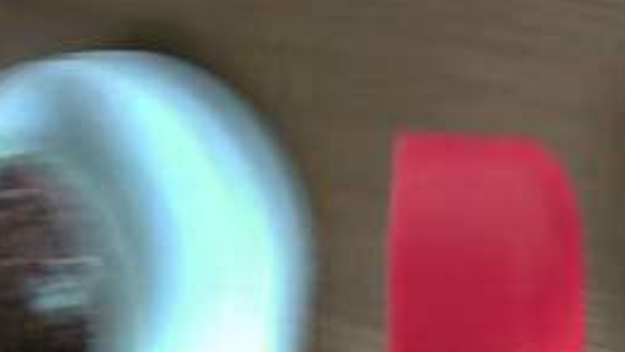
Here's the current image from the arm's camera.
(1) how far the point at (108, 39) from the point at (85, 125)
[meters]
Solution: Roughly 0.055 meters.
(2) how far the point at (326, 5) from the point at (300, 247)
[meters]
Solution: Roughly 0.092 meters.
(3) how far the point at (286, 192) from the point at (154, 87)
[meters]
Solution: Roughly 0.060 meters.
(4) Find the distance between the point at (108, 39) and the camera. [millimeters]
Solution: I'd estimate 339 millimeters.
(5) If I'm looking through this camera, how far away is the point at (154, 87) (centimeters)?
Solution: About 28.7 centimeters from the camera.
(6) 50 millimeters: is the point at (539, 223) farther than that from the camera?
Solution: Yes.
